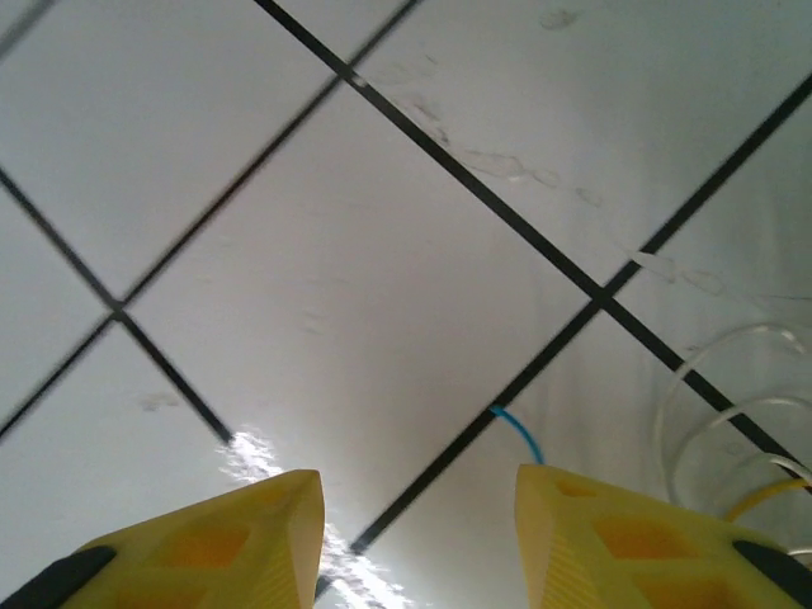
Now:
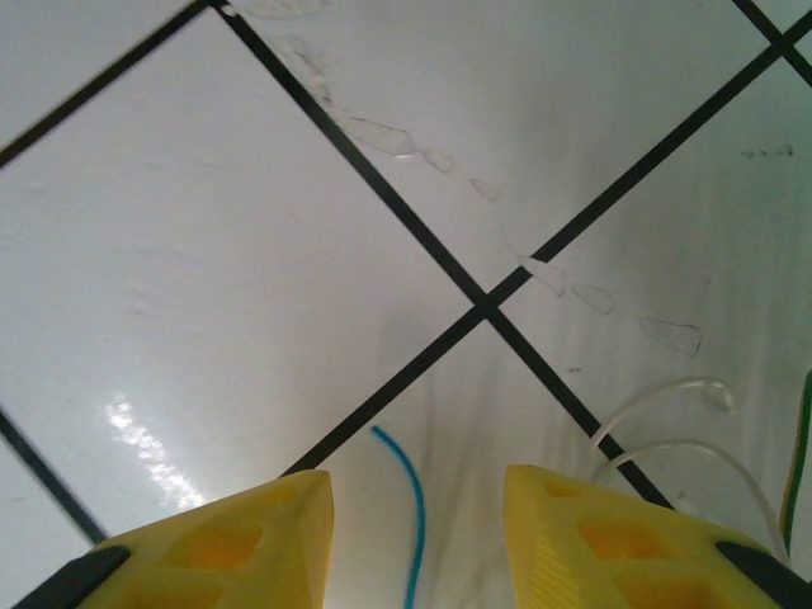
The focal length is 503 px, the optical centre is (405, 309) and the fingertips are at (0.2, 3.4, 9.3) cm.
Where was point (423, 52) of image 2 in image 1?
[523, 87]
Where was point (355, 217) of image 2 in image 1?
[479, 234]
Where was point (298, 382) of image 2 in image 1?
[442, 380]
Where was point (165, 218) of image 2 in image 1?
[325, 254]
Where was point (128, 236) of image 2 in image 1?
[298, 271]
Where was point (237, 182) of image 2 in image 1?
[378, 217]
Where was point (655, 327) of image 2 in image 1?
[769, 303]
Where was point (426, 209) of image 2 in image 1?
[539, 220]
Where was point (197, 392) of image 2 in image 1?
[362, 394]
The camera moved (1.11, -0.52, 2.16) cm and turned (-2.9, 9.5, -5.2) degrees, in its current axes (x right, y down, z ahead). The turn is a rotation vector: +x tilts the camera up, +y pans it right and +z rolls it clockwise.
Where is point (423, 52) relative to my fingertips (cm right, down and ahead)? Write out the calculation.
In image 1: (523, 87)
Lens distortion: small
Without the rotation = (523, 87) rotated by (2.9, -9.5, 5.2) degrees = (460, 71)
Disparity in x = 460 - 423 = 37 px
Pixels from centre = 460 - 405 = 55 px
Depth = (focal length · move right - pixels from centre · move ahead) / disparity = (503 · 1.11 - 55 · 2.16) / 37 = (558.33 - 118.8) / 37 = 439.53 / 37 = 11.9 cm
Right of the camera = (x - centre x) · depth / focal length = (423 - 405) · 11.9 / 503 = 0.4 cm
Down from the camera = (y - centre y) · depth / focal length = (52 - 309) · 11.9 / 503 = -6.1 cm
Offset = (right, down, depth) - fingertips = (0.4, -6.1, 11.9) - (0.2, 3.4, 9.3) = (0.2, -9.5, 2.6) cm
Is that point where the fingertips would close? no
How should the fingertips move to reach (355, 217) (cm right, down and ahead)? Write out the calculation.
In image 1: (479, 234)
Lens distortion: small
Without the rotation = (479, 234) rotated by (2.9, -9.5, 5.2) degrees = (403, 212)
Disparity in x = 403 - 355 = 48 px
Pixels from centre = 403 - 405 = -2 px
Depth = (focal length · move right - pixels from centre · move ahead) / disparity = (503 · 1.11 - (-2) · 2.16) / 48 = (558.33 - (-4.32)) / 48 = 562.65 / 48 = 11.7 cm
Right of the camera = (x - centre x) · depth / focal length = (355 - 405) · 11.7 / 503 = -1.2 cm
Down from the camera = (y - centre y) · depth / focal length = (217 - 309) · 11.7 / 503 = -2.1 cm
Offset = (right, down, depth) - fingertips = (-1.2, -2.1, 11.7) - (0.2, 3.4, 9.3) = (-1.4, -5.5, 2.4) cm
Is that point where the fingertips would close? no
